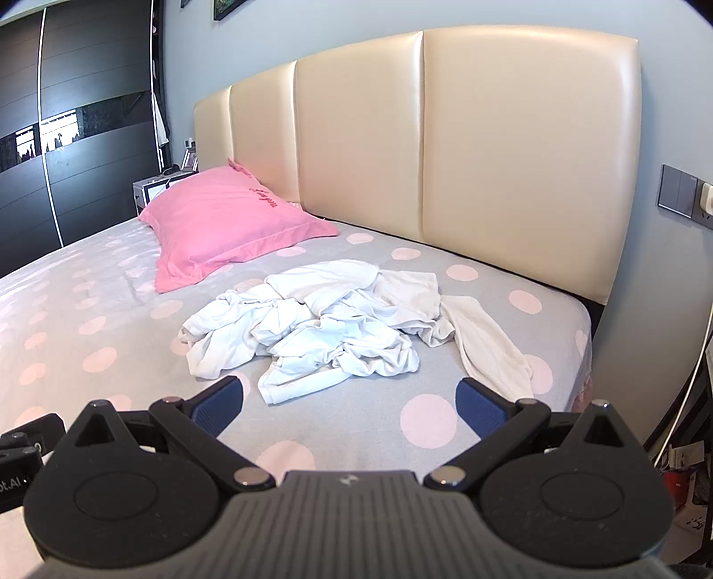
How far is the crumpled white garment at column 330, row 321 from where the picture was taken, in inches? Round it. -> around 17 inches
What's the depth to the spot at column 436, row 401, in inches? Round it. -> around 15 inches
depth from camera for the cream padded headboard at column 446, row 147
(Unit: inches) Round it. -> around 26 inches
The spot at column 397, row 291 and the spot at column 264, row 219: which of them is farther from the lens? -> the spot at column 264, row 219
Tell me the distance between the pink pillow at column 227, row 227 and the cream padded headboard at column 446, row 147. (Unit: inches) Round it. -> around 22 inches
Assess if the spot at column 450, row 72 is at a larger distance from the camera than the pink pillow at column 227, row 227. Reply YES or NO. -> NO
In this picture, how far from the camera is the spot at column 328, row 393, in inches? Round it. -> around 16 inches
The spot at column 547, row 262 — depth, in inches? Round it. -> around 24 inches
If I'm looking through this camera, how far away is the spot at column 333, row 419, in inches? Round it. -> around 15 inches
